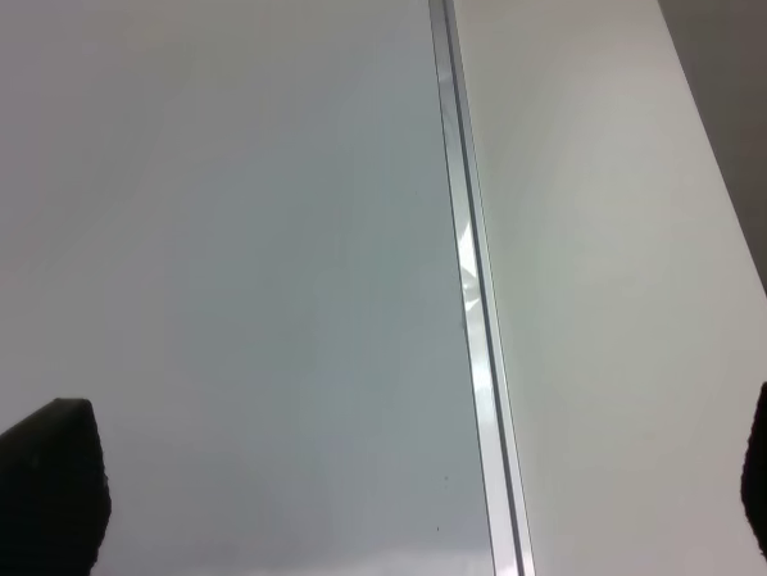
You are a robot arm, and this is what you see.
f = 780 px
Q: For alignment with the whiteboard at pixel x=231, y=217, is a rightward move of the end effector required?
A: No.
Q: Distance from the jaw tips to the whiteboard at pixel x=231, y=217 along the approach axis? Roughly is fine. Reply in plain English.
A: Approx. 13in.
